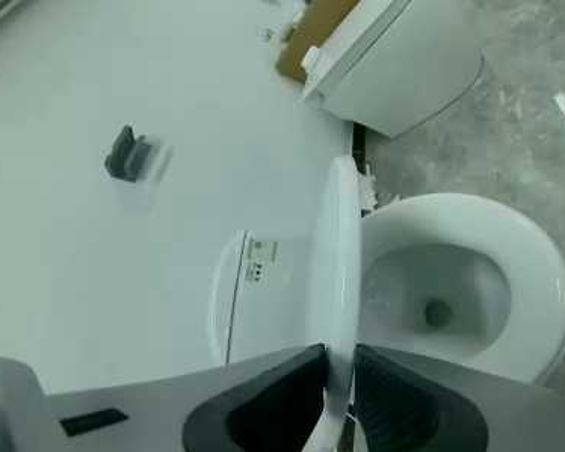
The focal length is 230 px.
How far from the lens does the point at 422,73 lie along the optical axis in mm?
631

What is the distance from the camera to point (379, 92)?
769mm

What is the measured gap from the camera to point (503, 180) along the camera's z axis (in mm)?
460

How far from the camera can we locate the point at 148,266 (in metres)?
0.75

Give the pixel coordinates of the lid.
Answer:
[339,247]

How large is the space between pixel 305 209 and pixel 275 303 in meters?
0.56

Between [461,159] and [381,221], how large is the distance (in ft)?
1.84

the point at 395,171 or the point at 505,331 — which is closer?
the point at 505,331

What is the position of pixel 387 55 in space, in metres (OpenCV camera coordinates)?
(0.317, -0.583, 0.609)

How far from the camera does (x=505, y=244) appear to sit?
0.17 m

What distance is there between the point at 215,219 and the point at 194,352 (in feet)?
1.55

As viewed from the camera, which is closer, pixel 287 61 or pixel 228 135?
pixel 228 135

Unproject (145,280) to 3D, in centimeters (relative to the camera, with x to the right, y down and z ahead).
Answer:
(-46.4, 17.3, 73.3)

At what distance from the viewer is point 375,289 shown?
444 millimetres

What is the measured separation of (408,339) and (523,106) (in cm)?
78.9

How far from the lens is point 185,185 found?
2.849 feet

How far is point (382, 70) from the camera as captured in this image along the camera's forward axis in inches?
26.33

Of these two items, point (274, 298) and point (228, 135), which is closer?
point (274, 298)
